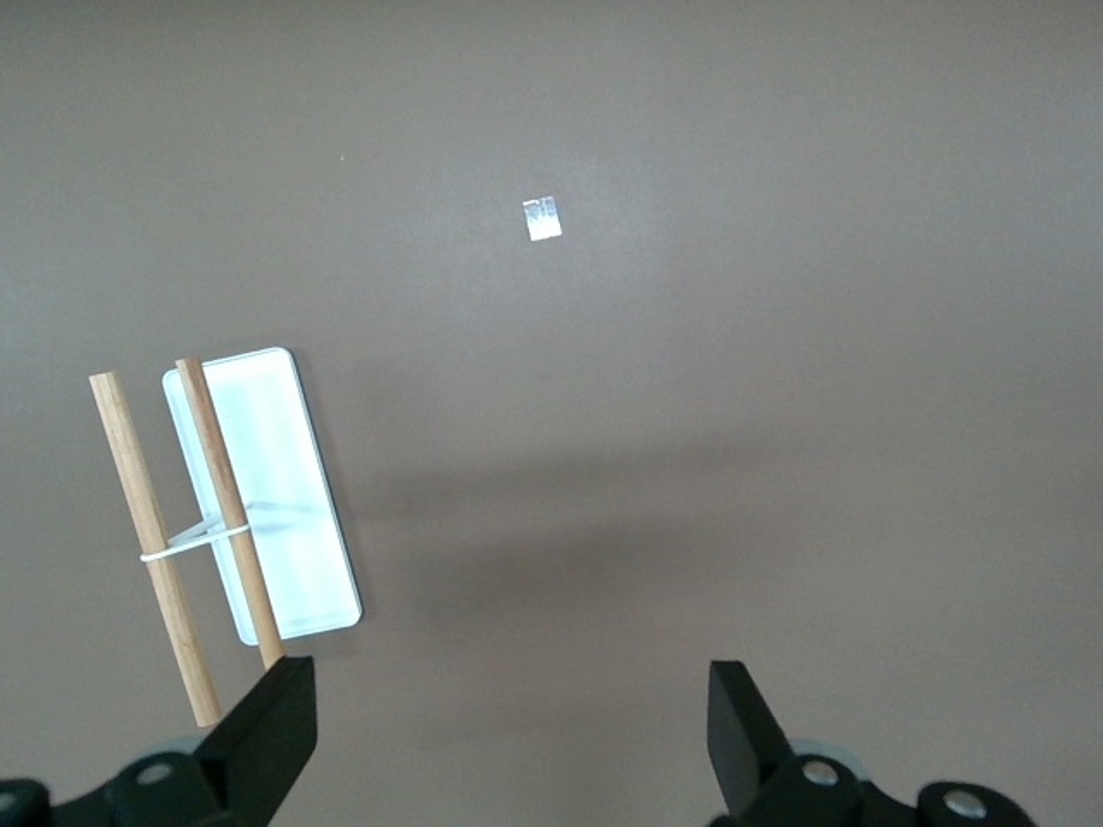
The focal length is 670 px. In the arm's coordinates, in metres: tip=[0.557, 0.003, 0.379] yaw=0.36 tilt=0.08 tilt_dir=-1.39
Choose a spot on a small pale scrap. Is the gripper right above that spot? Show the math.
Small pale scrap: at (542, 216)
Going straight down, the gripper lands at: (551, 417)
Error right in the image ≈ -0.005 m
Error up in the image ≈ 0.159 m
Image right, in the arm's axes = (cos(yaw), sin(yaw)) = (cos(0.36), sin(0.36)) = (0.936, 0.352)
Image up, in the arm's axes = (-sin(yaw), cos(yaw)) = (-0.352, 0.936)
Move = error right × image right + error up × image up = -0.005 × (0.936, 0.352) + 0.159 × (-0.352, 0.936) = (-0.061, 0.147) m
Goal = tip + move = (0.557, 0.003) + (-0.061, 0.147) = (0.496, 0.150) m
Length of the move = √((-0.061)² + 0.147²) = 0.159 m
Lined up (within 0.02 m)? 0.159 ≥ 0.02, so no
